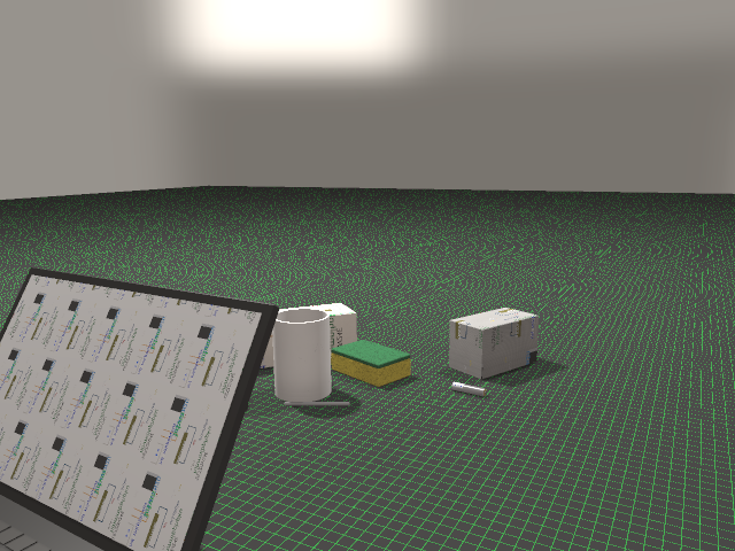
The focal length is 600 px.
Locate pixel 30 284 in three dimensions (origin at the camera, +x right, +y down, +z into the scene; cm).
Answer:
(-35.9, 0.9, 63.9)

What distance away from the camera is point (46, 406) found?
1.804ft

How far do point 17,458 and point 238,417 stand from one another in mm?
244

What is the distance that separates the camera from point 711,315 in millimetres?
1151

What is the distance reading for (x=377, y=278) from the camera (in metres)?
1.53

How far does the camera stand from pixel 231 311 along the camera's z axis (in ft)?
1.61

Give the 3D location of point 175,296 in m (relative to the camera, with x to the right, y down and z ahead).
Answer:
(-0.169, 0.019, 0.528)

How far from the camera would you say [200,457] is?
1.469 feet

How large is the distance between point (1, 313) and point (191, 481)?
3.232 ft

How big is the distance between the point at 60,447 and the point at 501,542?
0.38m

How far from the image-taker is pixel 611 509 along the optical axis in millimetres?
527

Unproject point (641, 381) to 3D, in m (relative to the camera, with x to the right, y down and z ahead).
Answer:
(0.370, 0.143, 0.820)

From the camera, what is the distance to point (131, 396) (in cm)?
50.5

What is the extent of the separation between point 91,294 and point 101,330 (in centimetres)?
4.8

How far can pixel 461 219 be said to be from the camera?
2889 millimetres

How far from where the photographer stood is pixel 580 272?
1574 mm
